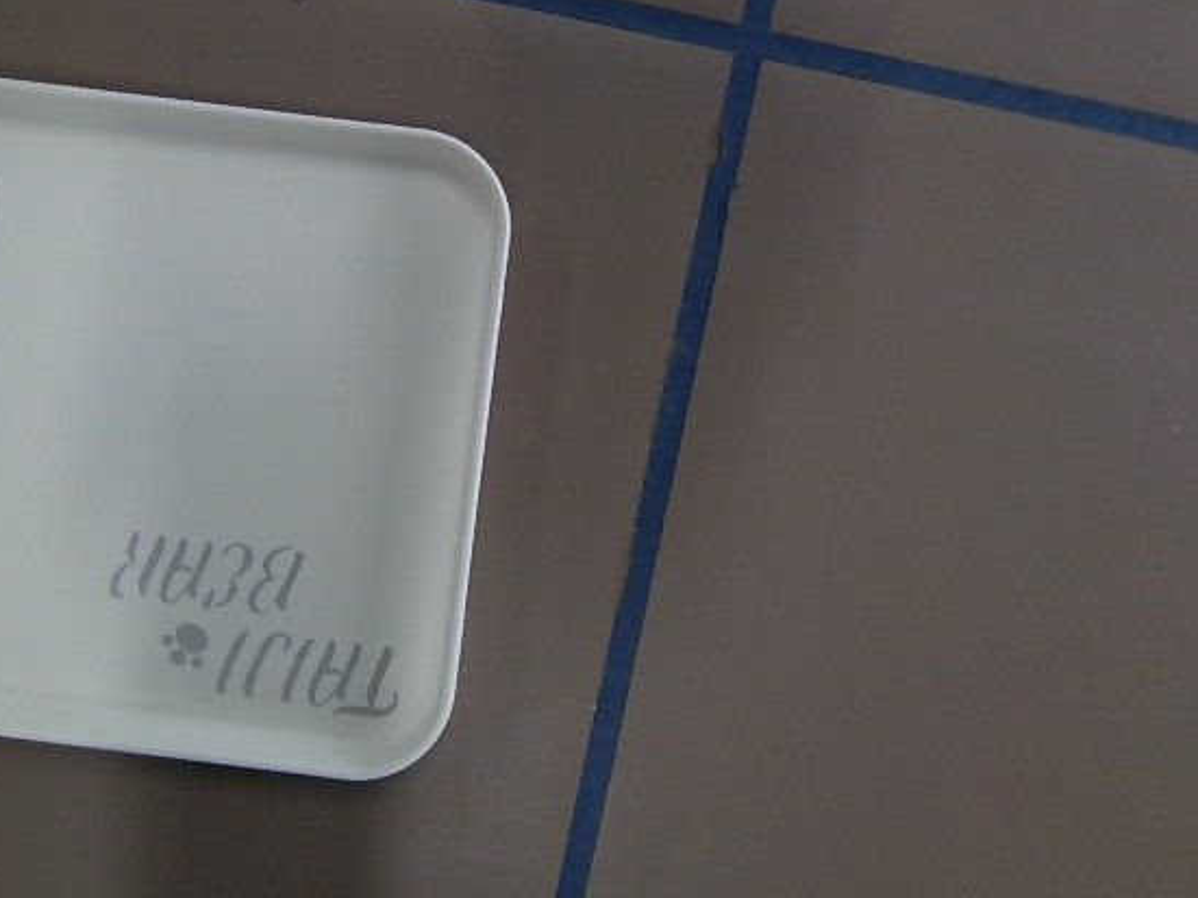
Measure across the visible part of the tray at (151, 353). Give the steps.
Actual span ≈ 22.6 cm
Edges: (88, 745), (166, 100)
Span in the image = √((166 - 88)² + (745 - 100)²) = 650 px
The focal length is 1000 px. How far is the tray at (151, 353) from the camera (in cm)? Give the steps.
Depth = focal length · actual span / span in the image = 1000 · 22.6 / 650 = 34.8 cm
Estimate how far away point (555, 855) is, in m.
0.35
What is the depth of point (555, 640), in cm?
35.4
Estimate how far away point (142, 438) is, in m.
0.35
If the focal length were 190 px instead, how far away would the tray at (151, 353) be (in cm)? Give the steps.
Depth = focal length · actual span / span in the image = 190 · 22.6 / 650 = 6.6 cm
